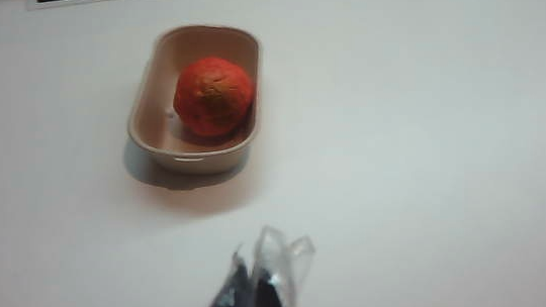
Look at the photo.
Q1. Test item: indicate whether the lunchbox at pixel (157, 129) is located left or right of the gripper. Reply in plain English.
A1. Horizontally, the lunchbox at pixel (157, 129) is offset from the gripper to the left.

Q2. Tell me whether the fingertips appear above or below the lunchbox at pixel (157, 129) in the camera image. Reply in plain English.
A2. The fingertips appear below the lunchbox at pixel (157, 129) in the camera image.

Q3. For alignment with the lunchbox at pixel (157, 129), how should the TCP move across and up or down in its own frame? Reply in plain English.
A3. To line the gripper up with the lunchbox at pixel (157, 129) in its own frame, it should move 12.6 cm left and 15.9 cm down.

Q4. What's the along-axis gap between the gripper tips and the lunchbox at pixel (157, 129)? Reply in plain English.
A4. The remaining forward travel before the fingers are even with the lunchbox at pixel (157, 129) is 30.6 cm.

